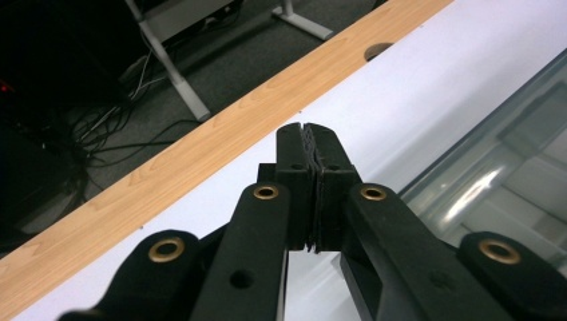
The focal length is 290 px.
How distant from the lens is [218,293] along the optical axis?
49mm

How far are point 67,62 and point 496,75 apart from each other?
1.476 m

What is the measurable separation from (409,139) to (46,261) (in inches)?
15.29

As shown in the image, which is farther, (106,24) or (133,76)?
(133,76)

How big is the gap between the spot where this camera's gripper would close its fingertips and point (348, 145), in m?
0.178

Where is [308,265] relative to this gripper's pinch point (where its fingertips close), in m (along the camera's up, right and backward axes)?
(-0.078, 0.009, -0.111)

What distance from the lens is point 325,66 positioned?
39.1 cm

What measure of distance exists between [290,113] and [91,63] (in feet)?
3.919

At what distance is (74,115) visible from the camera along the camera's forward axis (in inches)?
64.12

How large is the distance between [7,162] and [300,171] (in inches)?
52.56

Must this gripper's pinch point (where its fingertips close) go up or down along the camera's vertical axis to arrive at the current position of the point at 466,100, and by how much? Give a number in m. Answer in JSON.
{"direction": "up", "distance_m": 0.060}

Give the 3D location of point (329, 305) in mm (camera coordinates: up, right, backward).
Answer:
(-102, 32, -203)

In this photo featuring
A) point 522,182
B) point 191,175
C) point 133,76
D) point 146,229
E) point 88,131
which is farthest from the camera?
point 133,76

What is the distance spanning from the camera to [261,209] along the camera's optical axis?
0.072 meters

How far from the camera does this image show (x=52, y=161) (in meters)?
1.124

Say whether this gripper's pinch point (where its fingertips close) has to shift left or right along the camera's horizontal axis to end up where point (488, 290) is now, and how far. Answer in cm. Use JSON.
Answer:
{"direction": "right", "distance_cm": 2.9}

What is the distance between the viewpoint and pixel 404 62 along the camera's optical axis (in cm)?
33.3

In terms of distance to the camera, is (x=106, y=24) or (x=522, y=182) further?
(x=106, y=24)

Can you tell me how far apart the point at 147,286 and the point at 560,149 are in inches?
10.13

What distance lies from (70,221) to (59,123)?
1456 mm

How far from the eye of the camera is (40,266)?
0.980ft

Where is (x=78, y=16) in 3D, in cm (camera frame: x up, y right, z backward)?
(71.5, -101.9, -142.9)

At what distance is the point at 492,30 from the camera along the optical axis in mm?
332

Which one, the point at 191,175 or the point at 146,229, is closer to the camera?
the point at 146,229

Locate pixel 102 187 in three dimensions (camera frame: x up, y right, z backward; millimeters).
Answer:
(-118, -788, -1255)

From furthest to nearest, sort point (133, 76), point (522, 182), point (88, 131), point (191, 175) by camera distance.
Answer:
point (133, 76) > point (88, 131) > point (191, 175) > point (522, 182)

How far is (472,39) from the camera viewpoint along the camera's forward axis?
1.084ft
